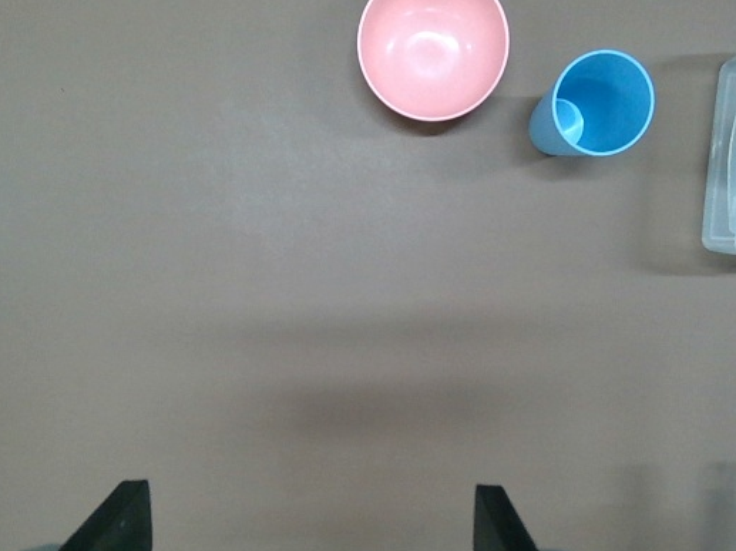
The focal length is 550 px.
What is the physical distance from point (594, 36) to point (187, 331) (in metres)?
0.507

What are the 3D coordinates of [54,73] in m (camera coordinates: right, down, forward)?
(-0.312, -0.201, 0.543)

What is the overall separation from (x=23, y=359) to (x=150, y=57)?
0.339 metres

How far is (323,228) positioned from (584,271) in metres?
0.273

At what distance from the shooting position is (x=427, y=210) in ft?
1.856

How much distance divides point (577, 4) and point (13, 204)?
600mm

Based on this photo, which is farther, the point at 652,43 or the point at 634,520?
the point at 634,520

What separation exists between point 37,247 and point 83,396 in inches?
6.42

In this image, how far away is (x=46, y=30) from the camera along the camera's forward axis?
1.772 ft

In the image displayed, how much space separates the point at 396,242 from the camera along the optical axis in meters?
0.567

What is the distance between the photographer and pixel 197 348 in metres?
0.570

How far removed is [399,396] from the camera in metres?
0.581

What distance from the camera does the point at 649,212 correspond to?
572mm

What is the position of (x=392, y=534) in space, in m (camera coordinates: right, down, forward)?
(0.027, 0.285, 0.594)

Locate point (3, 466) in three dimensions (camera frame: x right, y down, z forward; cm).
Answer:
(-39.5, 20.7, 57.5)

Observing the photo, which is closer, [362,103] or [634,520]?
[362,103]

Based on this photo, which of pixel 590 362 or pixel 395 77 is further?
pixel 590 362

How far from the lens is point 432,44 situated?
1.774ft

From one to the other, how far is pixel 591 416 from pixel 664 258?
0.182 metres

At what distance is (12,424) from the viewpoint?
1.874ft

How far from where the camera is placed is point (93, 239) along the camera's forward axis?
55.8cm
